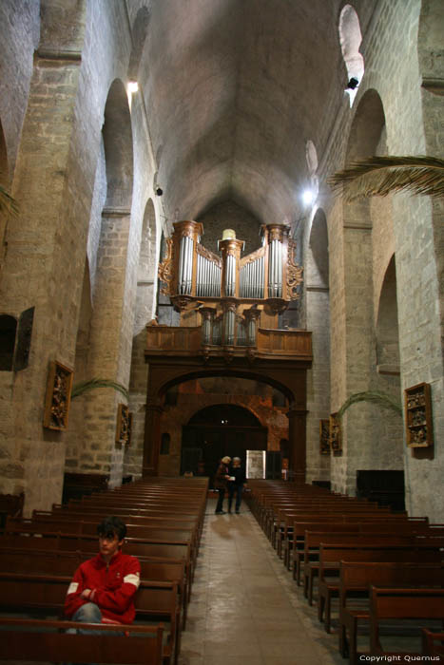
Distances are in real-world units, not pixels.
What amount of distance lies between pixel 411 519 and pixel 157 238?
1252 cm

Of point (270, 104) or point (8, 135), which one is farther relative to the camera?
point (270, 104)

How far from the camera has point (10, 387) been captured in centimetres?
642

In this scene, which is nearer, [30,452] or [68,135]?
[30,452]

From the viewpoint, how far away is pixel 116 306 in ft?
40.0

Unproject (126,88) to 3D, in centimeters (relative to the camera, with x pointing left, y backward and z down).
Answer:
(209, -1138, -535)

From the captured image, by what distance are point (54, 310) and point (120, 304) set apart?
5.04m

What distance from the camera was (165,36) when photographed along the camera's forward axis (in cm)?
1261

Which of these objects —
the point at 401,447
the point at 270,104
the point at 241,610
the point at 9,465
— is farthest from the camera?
the point at 270,104

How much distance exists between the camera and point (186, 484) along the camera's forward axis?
12.4m

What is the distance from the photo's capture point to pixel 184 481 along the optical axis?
44.4ft

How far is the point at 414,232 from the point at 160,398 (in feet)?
33.7

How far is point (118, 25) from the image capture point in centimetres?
1020

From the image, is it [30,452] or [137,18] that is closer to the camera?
[30,452]

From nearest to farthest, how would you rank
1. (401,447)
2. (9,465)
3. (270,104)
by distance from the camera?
(9,465) < (401,447) < (270,104)

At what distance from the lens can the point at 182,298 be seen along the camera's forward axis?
16766 millimetres

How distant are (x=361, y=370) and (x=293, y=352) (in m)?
4.48

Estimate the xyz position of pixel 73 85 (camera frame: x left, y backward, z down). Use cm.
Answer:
(225, -788, -376)

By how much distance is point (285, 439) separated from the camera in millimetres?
20656

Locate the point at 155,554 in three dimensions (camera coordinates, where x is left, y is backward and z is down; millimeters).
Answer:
(529, -4129, 1766)

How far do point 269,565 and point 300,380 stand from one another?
381 inches

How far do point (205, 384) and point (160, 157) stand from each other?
9.44m

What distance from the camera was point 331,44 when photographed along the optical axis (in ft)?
41.1
